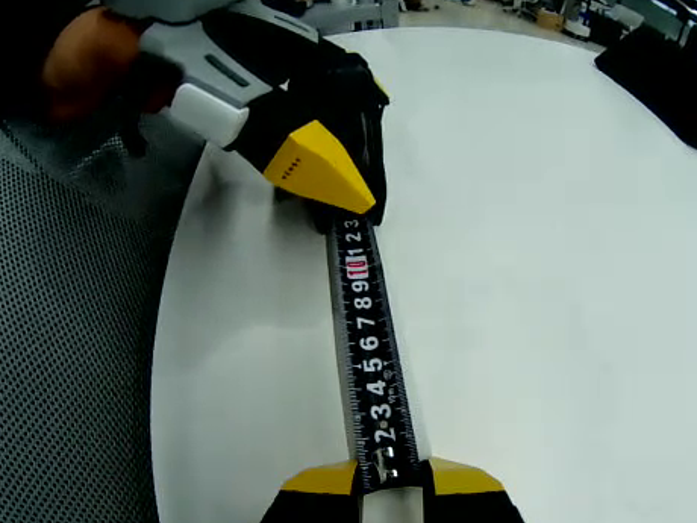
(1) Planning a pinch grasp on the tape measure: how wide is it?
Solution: 1.0 in.
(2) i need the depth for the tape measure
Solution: 5.0 in.
